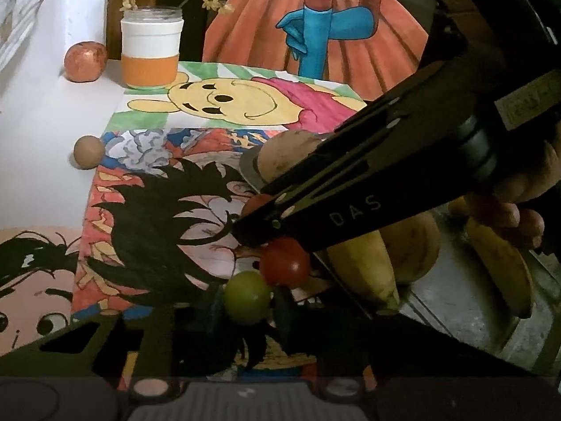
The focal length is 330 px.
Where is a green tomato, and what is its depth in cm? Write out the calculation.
Position in the image: (246, 297)
Endpoints: (247, 270), (247, 325)
Size in the image = 325 - 270 = 55 px
Physical size ≈ 2.7 cm
Distance from the camera = focal length * physical size / size in the image = 330 * 2.7 / 55 = 16.2 cm
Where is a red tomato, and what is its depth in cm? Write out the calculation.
Position in the image: (284, 262)
Endpoints: (260, 260), (310, 265)
Size in the image = sqrt((310 - 260)^2 + (265 - 260)^2) = 50 px
Physical size ≈ 2.8 cm
Distance from the camera = focal length * physical size / size in the image = 330 * 2.8 / 50 = 18.5 cm
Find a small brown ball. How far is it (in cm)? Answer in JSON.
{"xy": [89, 152], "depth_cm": 23.6}
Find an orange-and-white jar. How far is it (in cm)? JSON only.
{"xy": [152, 47], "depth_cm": 36.4}
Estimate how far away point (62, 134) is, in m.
0.28
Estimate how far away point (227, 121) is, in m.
0.36
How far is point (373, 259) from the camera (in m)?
0.16
